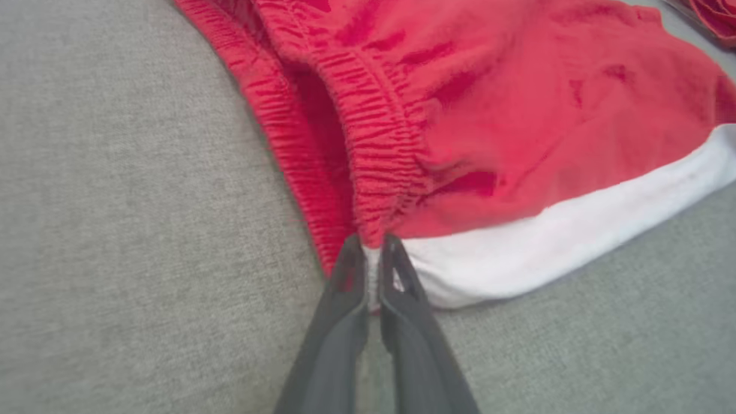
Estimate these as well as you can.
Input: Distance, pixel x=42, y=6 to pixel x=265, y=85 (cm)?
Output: 11.4
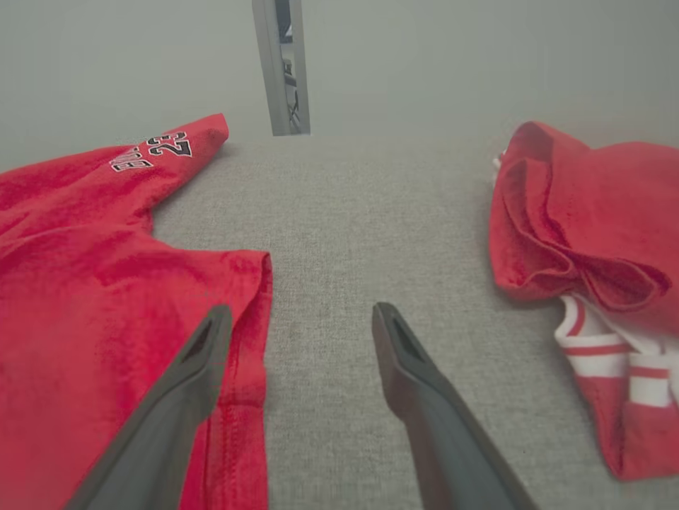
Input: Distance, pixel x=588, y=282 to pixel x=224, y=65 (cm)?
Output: 59.3
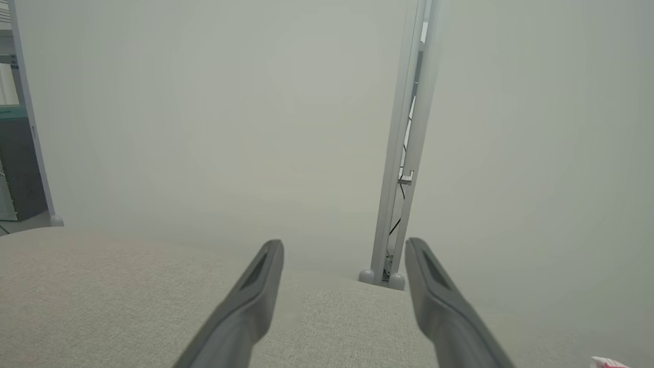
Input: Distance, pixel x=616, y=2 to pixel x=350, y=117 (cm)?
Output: 50.4
